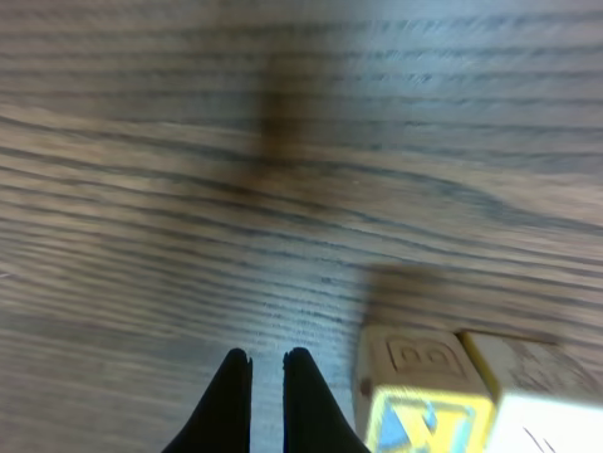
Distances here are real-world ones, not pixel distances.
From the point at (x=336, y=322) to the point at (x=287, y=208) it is 0.041 metres.
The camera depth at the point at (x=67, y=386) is 0.148 metres.
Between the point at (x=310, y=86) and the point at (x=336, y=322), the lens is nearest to the point at (x=310, y=86).
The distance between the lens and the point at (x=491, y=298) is 0.130 metres.
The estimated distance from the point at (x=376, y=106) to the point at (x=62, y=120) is 0.092 metres.
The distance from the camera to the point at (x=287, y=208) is 0.123 metres.
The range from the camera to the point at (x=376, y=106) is 0.113 metres.
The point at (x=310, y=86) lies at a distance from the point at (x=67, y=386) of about 0.140 metres.
